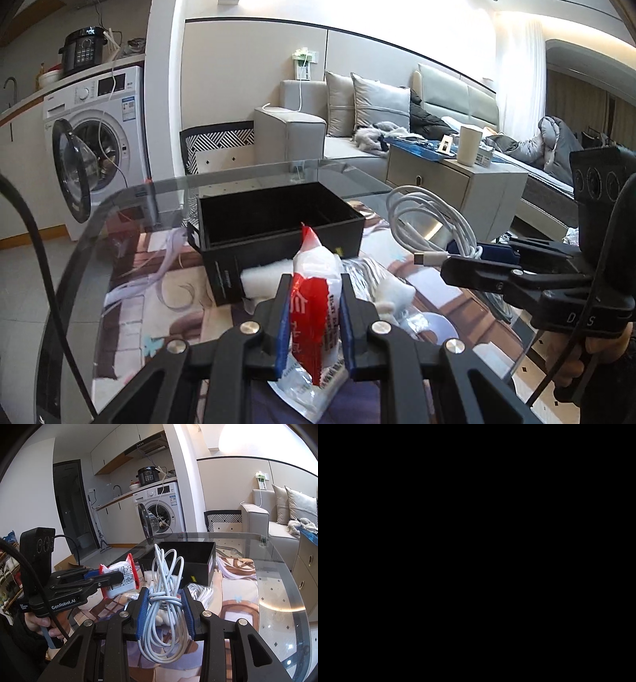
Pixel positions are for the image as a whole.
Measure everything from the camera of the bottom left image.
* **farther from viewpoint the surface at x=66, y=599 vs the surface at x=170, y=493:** The surface at x=170, y=493
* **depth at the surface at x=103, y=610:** 261 mm
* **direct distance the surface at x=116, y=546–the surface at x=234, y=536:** 2132 mm
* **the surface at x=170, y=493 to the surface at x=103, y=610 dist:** 1225 mm
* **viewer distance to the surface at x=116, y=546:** 2234 mm
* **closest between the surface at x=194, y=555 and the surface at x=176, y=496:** The surface at x=194, y=555
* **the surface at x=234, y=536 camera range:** 551 mm
